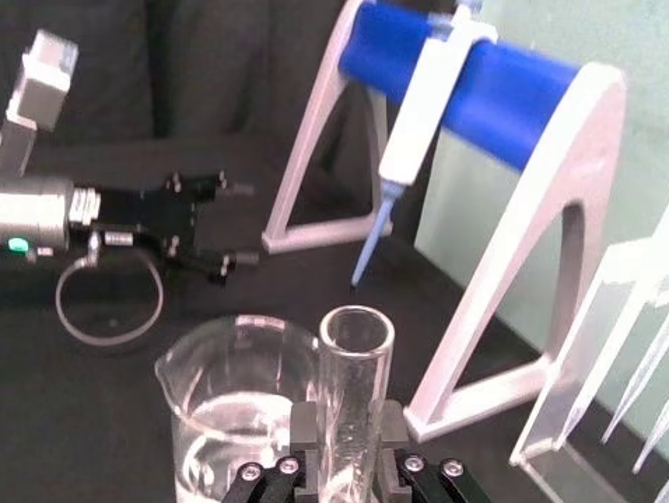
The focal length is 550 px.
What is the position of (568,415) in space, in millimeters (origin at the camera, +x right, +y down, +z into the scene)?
(163, 115, 394)

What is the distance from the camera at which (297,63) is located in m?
0.869

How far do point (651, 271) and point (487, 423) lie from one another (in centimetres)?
19.5

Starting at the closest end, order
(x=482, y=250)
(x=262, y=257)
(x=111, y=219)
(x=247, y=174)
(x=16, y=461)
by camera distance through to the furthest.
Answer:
(x=16, y=461) < (x=111, y=219) < (x=262, y=257) < (x=247, y=174) < (x=482, y=250)

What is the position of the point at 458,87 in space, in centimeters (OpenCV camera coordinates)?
(9.0, -12.0, 40.7)

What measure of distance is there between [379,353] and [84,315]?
431mm

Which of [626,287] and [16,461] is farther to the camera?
[16,461]

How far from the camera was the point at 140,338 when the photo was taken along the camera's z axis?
47.5cm

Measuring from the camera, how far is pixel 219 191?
0.483m

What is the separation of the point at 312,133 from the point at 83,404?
1.087 feet

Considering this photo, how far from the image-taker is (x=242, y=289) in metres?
0.556

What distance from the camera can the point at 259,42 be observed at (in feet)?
2.735

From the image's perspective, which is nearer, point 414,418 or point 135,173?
point 414,418

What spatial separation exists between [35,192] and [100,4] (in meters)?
0.419

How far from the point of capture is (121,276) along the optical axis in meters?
0.541

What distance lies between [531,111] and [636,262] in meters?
0.112

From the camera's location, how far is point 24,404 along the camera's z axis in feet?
1.308

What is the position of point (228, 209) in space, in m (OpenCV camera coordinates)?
(-0.134, -0.053, 0.689)

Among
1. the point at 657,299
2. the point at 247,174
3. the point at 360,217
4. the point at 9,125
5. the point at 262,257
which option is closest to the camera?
the point at 657,299

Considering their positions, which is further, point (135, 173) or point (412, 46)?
point (135, 173)

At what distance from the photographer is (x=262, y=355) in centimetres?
34.4

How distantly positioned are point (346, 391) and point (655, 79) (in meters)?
0.708

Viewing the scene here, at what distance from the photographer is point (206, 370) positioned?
326mm
